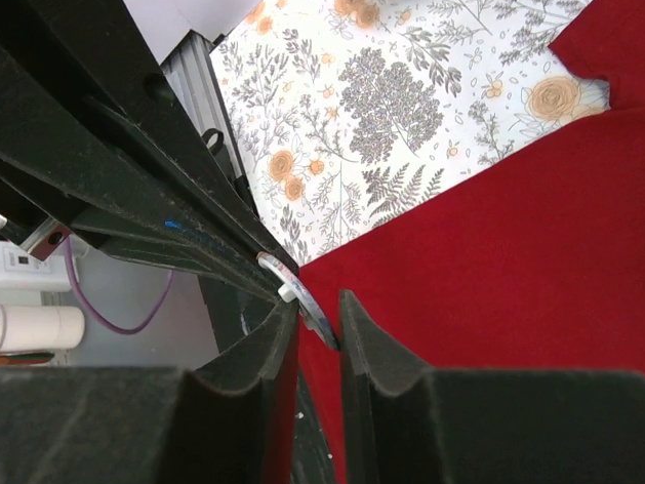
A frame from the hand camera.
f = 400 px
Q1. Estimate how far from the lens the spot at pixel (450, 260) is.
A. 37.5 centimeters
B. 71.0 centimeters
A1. A

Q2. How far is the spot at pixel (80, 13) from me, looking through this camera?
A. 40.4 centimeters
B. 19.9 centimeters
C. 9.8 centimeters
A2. C

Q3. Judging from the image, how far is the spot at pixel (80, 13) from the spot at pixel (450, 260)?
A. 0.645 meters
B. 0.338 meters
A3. B

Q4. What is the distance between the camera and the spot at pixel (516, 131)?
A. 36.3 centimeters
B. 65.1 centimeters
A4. A

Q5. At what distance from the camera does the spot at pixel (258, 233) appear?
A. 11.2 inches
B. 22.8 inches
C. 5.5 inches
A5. C

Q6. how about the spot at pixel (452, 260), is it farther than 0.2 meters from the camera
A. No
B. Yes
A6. B

